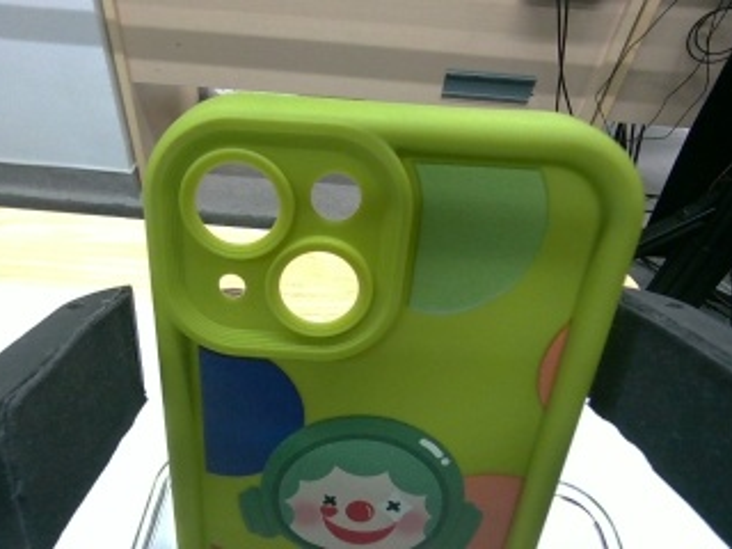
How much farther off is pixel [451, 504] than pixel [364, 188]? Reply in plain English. Estimated 2.9 centimeters.
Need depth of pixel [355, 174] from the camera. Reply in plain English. I'd estimate 7.2 centimeters.
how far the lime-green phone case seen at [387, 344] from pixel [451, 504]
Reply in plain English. Just about 4.0 centimeters.
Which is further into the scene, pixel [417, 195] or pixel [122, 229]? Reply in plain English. It would be pixel [122, 229].
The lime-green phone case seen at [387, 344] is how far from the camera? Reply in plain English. The lime-green phone case seen at [387, 344] sits about 8.6 centimeters away.
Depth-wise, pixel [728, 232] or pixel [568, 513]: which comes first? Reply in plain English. Should be pixel [568, 513].
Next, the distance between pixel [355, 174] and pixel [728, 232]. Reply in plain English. Somewhere around 120.3 centimeters.
